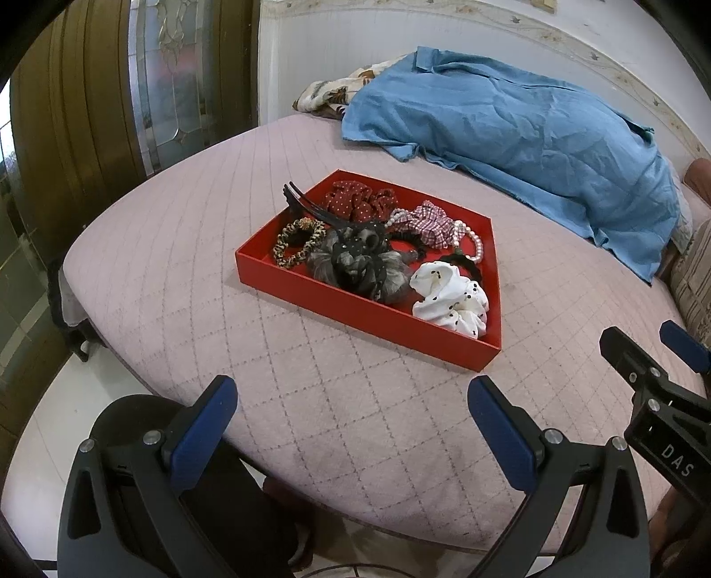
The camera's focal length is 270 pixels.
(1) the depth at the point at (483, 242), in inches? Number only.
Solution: 13.1
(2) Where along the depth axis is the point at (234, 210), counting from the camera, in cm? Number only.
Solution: 33.8
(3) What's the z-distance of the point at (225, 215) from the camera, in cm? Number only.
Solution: 32.8
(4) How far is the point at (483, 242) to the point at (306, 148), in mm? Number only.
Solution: 430
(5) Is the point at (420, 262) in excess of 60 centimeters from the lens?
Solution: No.
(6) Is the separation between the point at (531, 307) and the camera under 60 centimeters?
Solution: Yes.
